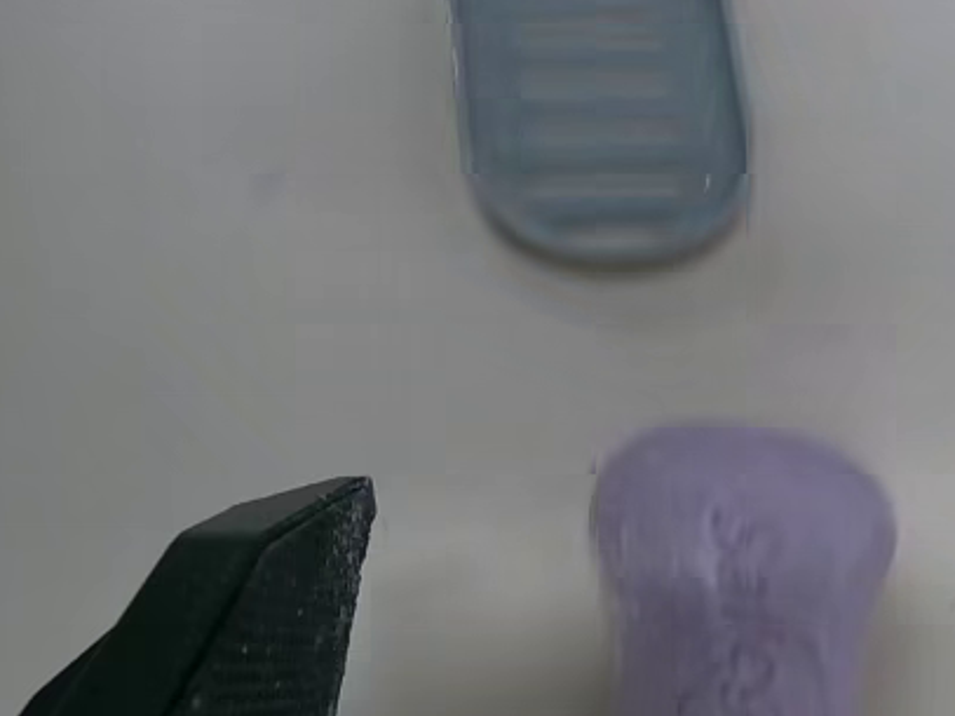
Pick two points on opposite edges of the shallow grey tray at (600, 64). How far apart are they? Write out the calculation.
Physical span ≈ 5.7 cm
Endpoints: (458, 78), (733, 52)
Span in pixels = √((733 - 458)² + (78 - 52)²) = 276 px
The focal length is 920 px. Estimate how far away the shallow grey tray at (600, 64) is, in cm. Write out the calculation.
Depth = focal length · physical span / span in pixels = 920 · 5.7 / 276 = 19.0 cm
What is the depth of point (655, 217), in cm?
17.9
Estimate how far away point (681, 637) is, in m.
0.129
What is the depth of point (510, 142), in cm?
17.9
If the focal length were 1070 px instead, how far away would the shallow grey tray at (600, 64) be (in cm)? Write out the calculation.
Depth = focal length · physical span / span in pixels = 1070 · 5.7 / 276 = 22.1 cm
